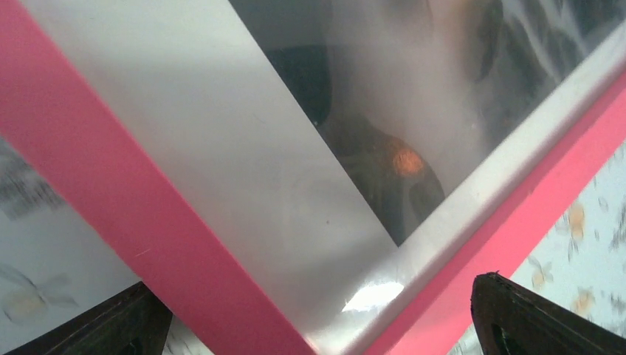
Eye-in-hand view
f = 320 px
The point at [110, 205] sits 8.7 cm from the camera.
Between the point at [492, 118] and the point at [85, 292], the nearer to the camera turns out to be the point at [85, 292].
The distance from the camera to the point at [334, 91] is 12.2 cm.
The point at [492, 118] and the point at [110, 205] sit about 15.7 cm from each other.
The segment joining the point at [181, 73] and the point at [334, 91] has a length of 5.4 cm.
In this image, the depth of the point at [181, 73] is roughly 10.3 cm.
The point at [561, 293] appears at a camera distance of 16.5 cm.
